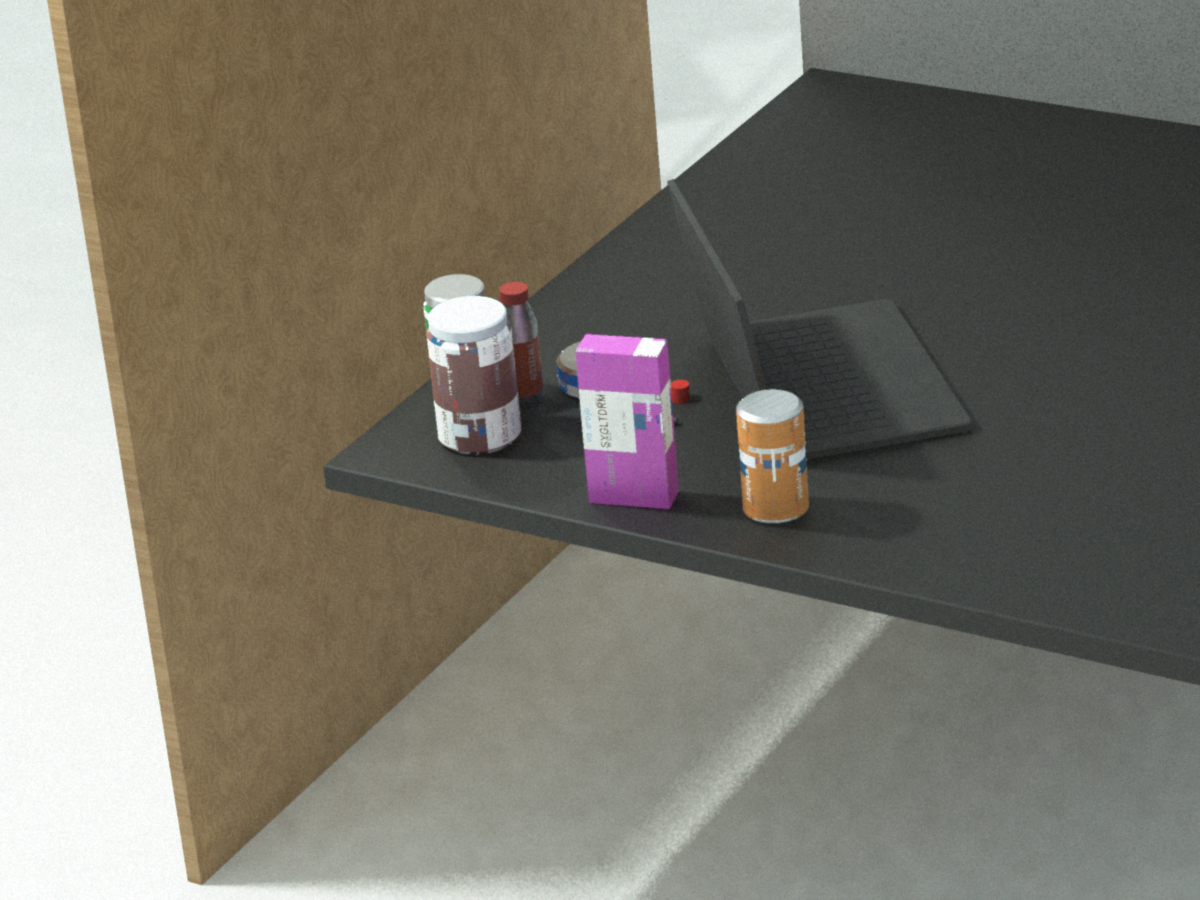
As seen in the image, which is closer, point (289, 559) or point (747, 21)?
point (289, 559)

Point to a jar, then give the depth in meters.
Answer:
(473,375), 3.838 meters

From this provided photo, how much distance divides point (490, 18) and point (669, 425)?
93.2cm

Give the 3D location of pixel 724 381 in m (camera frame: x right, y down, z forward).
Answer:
(0.133, -0.073, 3.989)

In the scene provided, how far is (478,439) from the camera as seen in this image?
387.4 centimetres

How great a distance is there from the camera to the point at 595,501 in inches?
148.67

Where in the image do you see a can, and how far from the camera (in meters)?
[772,457], 3.670 meters

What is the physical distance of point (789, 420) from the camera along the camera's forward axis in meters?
3.657

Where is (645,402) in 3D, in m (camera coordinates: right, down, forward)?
(0.045, -0.047, 3.702)

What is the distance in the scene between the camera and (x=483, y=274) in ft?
15.066

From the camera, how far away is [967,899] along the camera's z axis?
163.48 inches

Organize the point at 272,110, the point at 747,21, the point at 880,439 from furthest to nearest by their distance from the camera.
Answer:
the point at 747,21
the point at 272,110
the point at 880,439

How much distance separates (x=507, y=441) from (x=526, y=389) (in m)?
0.090

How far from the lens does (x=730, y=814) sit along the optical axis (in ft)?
14.221

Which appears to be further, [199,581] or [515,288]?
[199,581]

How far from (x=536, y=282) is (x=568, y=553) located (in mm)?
395

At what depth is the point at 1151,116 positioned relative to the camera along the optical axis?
14.761 ft

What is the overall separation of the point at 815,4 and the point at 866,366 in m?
0.846

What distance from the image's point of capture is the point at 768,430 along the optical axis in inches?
143.94
